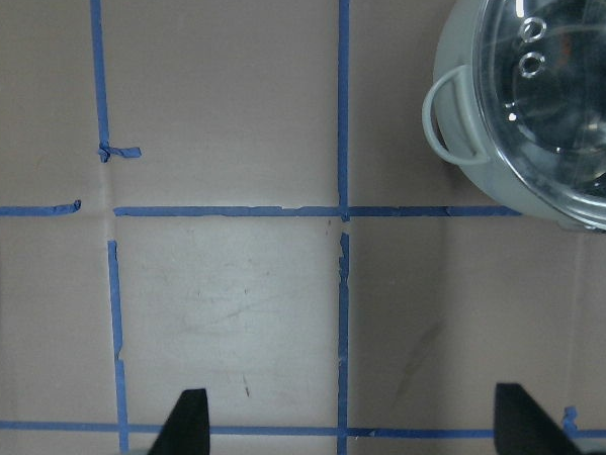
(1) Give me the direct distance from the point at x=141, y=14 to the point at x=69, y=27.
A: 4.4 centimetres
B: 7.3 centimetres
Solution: B: 7.3 centimetres
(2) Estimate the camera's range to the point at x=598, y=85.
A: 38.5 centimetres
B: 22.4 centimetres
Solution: A: 38.5 centimetres
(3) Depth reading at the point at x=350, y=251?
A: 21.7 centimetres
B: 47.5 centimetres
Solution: B: 47.5 centimetres
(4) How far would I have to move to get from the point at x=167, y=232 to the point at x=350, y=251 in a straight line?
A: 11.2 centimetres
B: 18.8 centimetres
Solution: B: 18.8 centimetres
